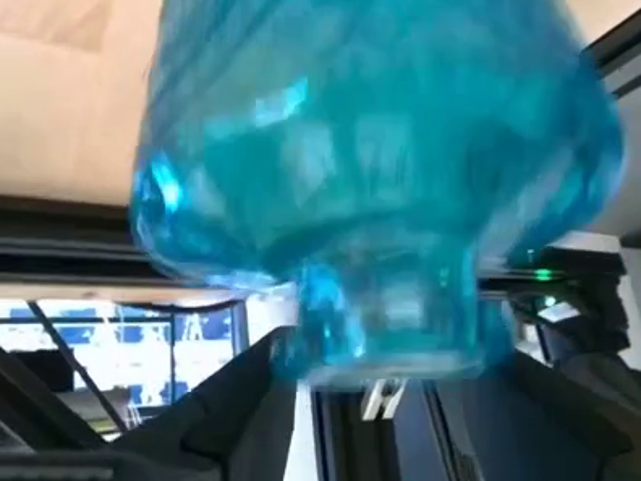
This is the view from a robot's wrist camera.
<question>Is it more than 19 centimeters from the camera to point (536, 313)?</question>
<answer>Yes</answer>
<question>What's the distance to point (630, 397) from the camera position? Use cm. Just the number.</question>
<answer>37.5</answer>
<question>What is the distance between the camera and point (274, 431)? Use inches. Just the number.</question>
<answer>3.1</answer>
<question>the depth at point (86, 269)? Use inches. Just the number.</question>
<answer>11.3</answer>
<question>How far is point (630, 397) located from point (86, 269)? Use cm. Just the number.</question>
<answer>38.1</answer>
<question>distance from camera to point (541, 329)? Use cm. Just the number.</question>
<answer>43.4</answer>
